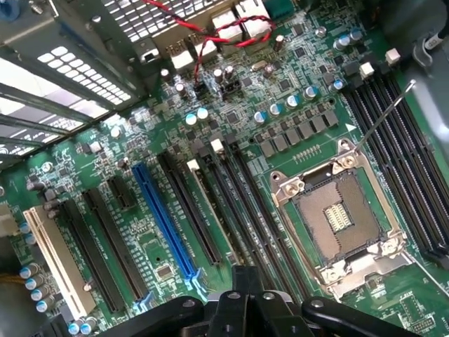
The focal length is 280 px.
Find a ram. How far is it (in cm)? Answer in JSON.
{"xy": [211, 211], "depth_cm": 20.7}
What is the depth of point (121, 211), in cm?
20.8
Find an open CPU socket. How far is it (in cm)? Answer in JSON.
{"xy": [337, 218], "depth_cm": 20.6}
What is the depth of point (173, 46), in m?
0.190
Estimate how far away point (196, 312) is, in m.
0.090
